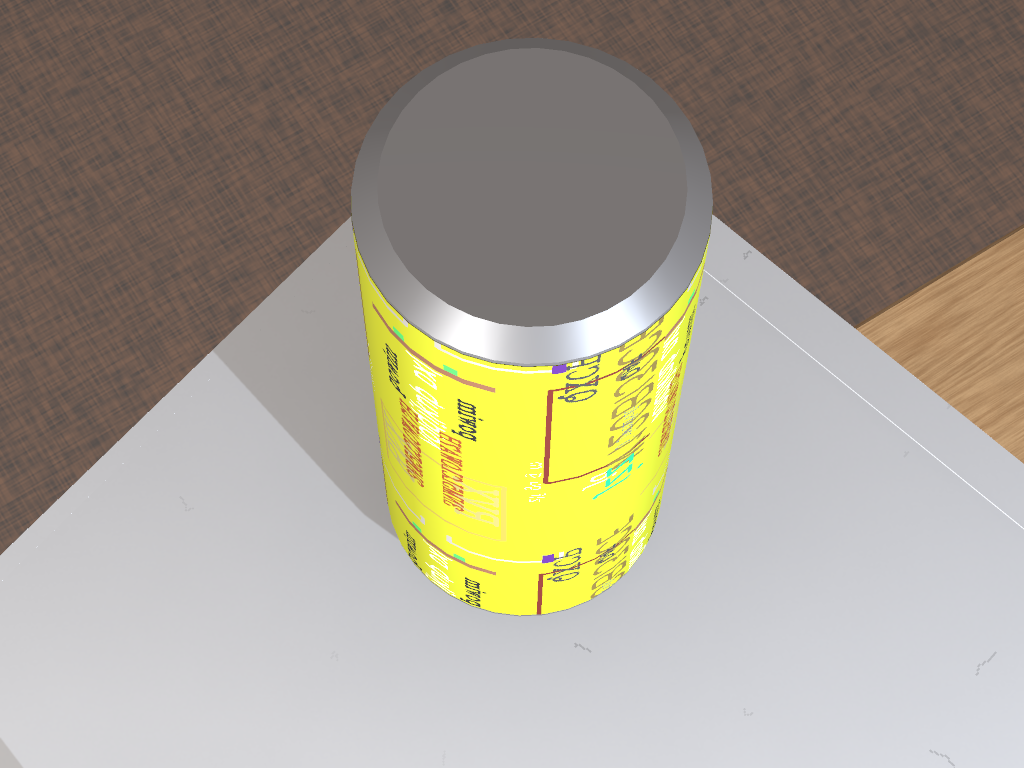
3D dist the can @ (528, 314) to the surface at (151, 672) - 0.152 m
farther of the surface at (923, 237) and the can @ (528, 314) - the surface at (923, 237)
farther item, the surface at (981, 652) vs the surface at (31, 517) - the surface at (31, 517)
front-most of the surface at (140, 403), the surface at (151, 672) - the surface at (151, 672)
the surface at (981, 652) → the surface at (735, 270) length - 0.091 m
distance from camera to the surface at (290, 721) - 0.470 m
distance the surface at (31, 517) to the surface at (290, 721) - 1.241 m
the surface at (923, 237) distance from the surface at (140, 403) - 0.557 m
